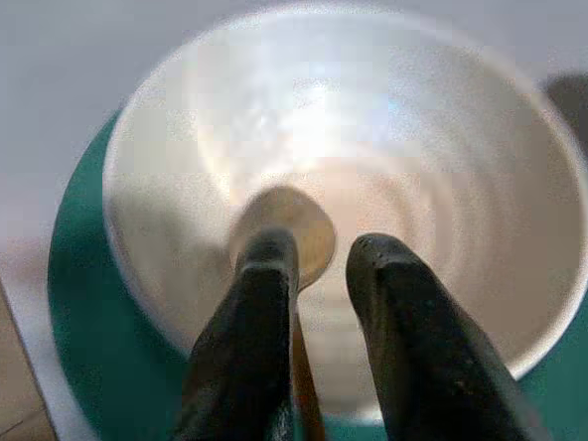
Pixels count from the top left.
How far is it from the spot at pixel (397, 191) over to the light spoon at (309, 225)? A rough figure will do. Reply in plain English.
The distance is about 4 cm.
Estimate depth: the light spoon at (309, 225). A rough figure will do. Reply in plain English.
Its depth is about 17 cm.
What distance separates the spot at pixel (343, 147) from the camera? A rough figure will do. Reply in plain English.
Roughly 17 cm.
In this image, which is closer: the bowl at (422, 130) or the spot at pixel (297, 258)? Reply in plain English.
The spot at pixel (297, 258) is nearer the lens.
